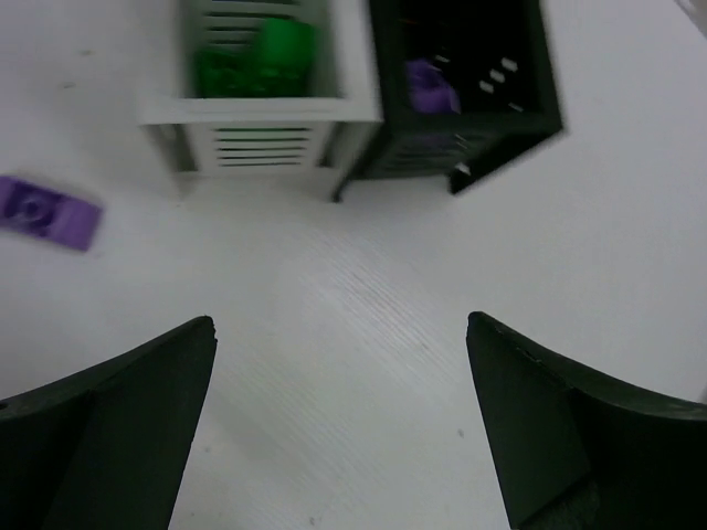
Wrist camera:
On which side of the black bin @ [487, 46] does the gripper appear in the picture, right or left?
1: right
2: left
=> 2
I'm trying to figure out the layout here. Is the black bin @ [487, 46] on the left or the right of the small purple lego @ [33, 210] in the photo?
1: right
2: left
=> 1
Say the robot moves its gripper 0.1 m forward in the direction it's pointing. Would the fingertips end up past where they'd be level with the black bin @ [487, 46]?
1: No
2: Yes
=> 1
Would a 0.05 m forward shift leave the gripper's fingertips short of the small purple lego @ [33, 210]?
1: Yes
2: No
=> 1
